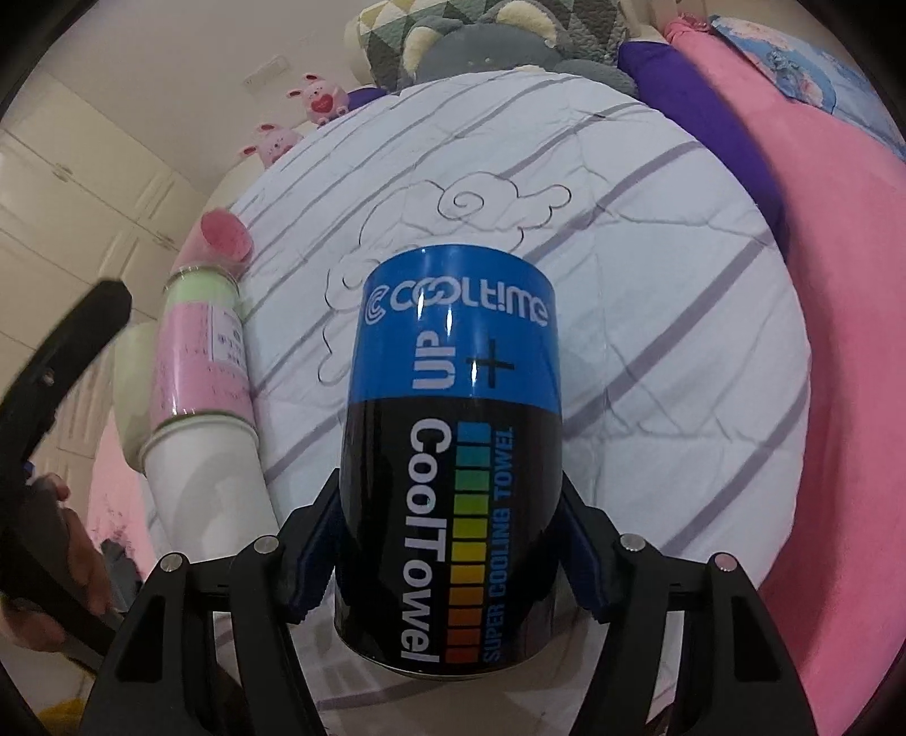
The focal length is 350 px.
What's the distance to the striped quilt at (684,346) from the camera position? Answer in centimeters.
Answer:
10.7 cm.
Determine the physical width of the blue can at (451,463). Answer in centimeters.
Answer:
Something like 5.6 cm.
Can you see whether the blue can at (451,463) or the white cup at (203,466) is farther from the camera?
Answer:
Farther: the white cup
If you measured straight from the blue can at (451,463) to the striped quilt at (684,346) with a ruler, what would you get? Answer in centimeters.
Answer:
approx 9.9 cm
